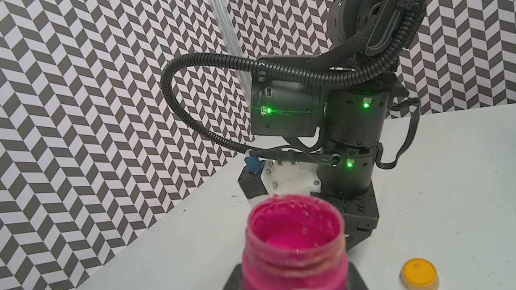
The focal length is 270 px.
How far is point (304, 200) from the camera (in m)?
0.082
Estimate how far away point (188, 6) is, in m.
0.730
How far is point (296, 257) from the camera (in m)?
0.065
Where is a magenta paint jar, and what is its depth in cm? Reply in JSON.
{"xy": [296, 262], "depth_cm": 6.5}
